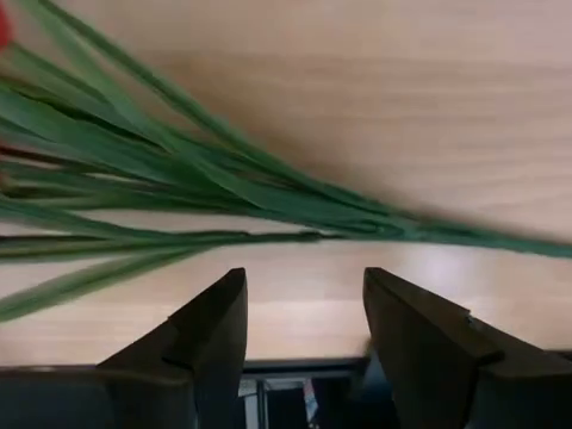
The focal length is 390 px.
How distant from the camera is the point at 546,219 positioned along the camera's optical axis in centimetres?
13.6

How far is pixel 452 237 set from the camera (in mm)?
136

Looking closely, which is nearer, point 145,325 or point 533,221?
point 533,221

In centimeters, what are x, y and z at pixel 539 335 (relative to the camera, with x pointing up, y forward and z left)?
(-5.8, 18.8, -12.1)

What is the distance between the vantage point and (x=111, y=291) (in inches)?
5.73

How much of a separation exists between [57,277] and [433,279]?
0.143 m

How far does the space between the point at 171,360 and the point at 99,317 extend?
0.385 ft

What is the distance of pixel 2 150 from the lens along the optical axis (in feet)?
0.352

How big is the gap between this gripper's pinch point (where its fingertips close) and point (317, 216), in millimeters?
24

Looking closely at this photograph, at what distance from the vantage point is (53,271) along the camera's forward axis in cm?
13.5

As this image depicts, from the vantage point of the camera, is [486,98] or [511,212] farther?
[511,212]

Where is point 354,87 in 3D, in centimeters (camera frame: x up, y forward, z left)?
(3.2, 9.9, -1.7)

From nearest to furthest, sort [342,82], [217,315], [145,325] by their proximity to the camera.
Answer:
[217,315] < [342,82] < [145,325]

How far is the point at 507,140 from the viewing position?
11.3cm

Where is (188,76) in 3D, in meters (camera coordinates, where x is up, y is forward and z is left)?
(0.034, 0.094, 0.024)

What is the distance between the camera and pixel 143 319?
0.157m

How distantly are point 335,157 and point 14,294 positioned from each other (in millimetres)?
130

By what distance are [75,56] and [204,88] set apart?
3.3 centimetres

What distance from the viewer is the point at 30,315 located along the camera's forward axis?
15.0 cm

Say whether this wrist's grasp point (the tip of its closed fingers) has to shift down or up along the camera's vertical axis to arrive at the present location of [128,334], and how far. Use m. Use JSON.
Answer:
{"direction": "down", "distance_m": 0.032}

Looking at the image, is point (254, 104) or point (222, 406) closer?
point (222, 406)

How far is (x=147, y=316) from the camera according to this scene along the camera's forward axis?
0.156 meters

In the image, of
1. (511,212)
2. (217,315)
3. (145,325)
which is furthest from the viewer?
(145,325)

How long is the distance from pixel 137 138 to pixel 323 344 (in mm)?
124

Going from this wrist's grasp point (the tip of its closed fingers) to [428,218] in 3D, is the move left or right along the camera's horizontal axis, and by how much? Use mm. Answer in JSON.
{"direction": "right", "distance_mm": 42}

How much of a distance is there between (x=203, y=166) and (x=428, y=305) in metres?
0.069

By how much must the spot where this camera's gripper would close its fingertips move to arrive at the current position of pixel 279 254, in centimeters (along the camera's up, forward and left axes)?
(0.6, 2.9, 0.8)
